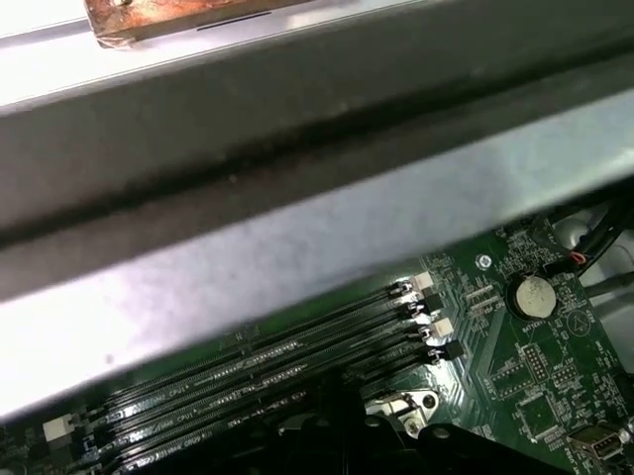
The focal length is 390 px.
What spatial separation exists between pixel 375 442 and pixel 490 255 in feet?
0.415

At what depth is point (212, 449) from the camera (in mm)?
92

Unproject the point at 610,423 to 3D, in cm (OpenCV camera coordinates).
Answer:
(13.6, 8.3, 17.9)

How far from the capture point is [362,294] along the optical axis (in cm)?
17.7

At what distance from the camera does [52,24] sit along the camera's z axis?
211 millimetres

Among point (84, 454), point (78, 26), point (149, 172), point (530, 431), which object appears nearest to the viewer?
point (149, 172)

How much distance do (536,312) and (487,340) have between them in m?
0.026

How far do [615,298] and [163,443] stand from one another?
237 millimetres

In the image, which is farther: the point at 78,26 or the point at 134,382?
the point at 78,26

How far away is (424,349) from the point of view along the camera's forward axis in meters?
0.172

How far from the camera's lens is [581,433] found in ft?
0.574

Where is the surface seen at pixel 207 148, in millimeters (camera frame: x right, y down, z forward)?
(-7, -6, 26)

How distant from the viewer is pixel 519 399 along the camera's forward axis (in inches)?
6.98

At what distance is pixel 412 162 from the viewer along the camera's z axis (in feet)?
0.096

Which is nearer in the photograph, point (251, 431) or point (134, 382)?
point (251, 431)

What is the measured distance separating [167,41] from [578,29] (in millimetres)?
234

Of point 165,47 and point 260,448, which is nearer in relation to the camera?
point 260,448

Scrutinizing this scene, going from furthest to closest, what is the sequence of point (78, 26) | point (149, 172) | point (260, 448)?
point (78, 26) → point (260, 448) → point (149, 172)

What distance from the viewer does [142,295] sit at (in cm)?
2.5

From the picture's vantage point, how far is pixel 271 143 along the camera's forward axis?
0.090ft

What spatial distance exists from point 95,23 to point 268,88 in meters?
0.237

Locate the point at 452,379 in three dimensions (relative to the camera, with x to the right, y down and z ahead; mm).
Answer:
(61, 62, 176)
